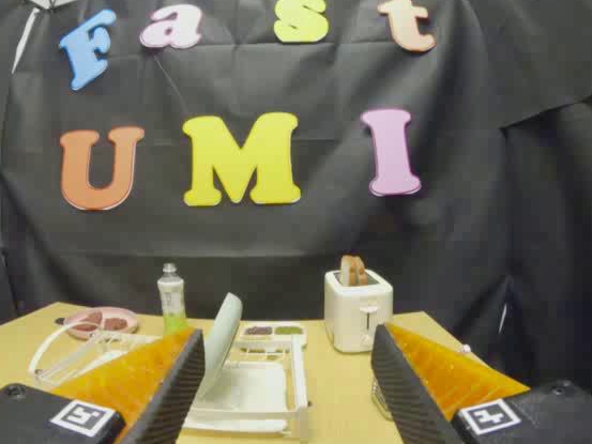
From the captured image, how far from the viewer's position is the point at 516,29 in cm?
75.3

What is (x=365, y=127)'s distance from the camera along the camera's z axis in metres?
1.026

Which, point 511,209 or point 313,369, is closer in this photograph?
point 313,369

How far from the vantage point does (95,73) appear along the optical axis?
3.156ft

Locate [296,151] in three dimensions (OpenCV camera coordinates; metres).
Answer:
(0.000, -0.243, 1.021)

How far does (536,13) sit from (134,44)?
52.97 inches

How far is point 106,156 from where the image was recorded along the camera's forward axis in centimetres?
97.9

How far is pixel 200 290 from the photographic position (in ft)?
3.291

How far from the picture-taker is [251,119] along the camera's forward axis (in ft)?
3.321

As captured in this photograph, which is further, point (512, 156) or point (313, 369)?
point (512, 156)

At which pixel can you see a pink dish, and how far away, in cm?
(102, 322), 75.2 cm

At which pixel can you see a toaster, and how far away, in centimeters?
(357, 310), 66.9 centimeters

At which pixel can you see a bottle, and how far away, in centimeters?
[171, 299], 73.7 centimeters

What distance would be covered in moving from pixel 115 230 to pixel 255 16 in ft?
3.171

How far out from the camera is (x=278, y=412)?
363 millimetres

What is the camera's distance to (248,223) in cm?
101.4

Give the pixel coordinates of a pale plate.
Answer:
(222, 349)

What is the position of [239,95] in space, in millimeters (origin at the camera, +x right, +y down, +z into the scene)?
(-179, -454, 1010)

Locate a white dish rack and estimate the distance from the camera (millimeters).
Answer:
[268,404], 468 millimeters

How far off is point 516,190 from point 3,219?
5.890 ft

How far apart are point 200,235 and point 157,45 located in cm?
77.6

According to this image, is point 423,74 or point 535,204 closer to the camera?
point 535,204
